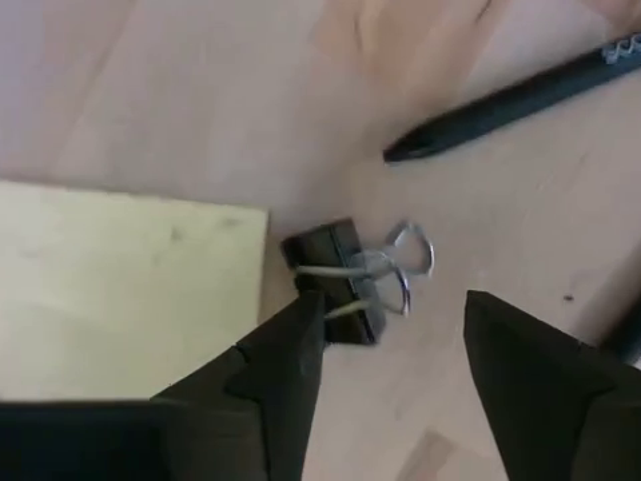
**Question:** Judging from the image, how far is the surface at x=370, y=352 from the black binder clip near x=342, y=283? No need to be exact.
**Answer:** 25 millimeters

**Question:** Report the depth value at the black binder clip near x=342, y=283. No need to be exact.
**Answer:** 121 millimeters

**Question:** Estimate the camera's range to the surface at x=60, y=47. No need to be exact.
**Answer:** 126 millimeters

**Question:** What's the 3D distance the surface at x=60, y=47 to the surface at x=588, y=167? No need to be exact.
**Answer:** 154 millimeters

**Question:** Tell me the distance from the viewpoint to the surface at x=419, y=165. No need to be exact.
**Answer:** 124 millimeters

